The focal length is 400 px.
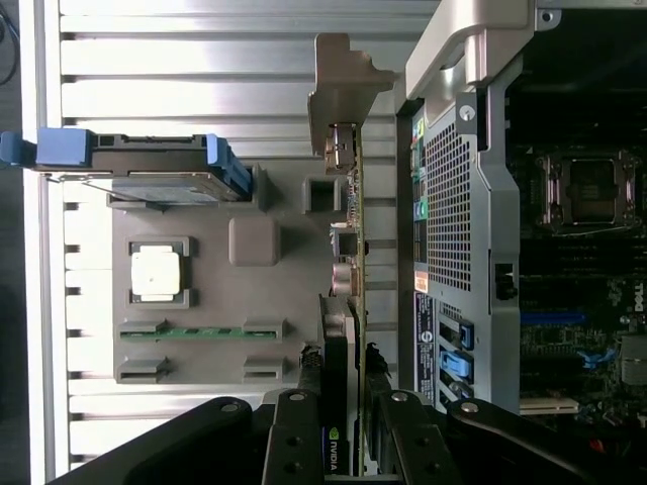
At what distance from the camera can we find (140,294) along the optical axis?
1.160 ft

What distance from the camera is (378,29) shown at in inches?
14.90

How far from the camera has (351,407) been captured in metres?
0.135

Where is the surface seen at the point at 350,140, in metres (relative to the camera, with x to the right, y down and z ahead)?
(0.010, -0.039, 0.147)

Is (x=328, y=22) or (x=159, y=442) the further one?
(x=328, y=22)

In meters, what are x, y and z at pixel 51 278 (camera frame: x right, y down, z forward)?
(-0.257, 0.030, 0.372)

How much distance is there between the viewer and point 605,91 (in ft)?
1.189

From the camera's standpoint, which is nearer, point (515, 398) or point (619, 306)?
point (515, 398)

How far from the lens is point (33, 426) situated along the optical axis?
0.375 m

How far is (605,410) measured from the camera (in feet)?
1.222

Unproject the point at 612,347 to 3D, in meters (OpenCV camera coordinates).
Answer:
(0.273, 0.094, 0.371)

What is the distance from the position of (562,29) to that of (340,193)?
187mm

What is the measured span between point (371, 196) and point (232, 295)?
0.531 ft

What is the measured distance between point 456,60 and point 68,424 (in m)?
0.453

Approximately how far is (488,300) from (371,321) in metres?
0.178

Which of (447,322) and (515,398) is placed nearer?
(515,398)

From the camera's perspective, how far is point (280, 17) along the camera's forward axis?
1.235 ft

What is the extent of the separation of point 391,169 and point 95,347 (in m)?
0.329

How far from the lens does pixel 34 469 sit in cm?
37.7

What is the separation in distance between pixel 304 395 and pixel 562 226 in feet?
1.141

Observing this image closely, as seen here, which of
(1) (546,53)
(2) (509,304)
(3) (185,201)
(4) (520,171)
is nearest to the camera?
(2) (509,304)

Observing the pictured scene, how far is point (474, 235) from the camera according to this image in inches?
9.21

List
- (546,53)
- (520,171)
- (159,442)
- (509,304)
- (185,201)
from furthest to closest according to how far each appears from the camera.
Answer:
(520,171)
(185,201)
(546,53)
(509,304)
(159,442)
